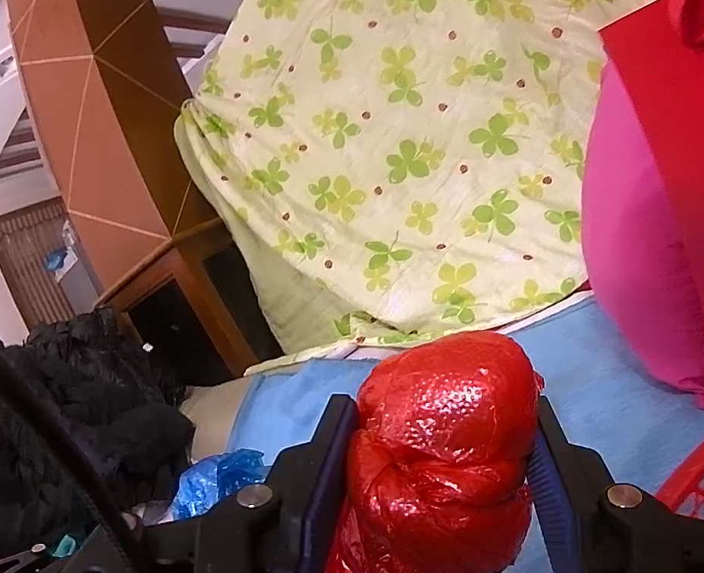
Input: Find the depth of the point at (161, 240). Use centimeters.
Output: Approximately 114.2 cm.
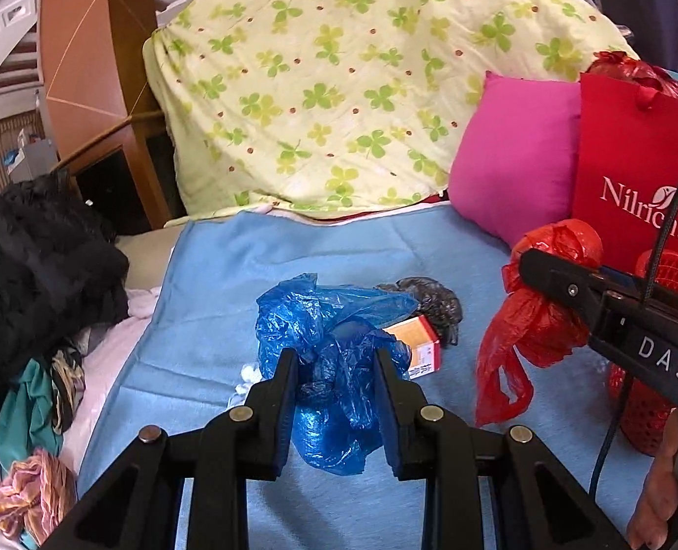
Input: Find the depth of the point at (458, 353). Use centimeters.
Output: Approximately 33.1 cm.
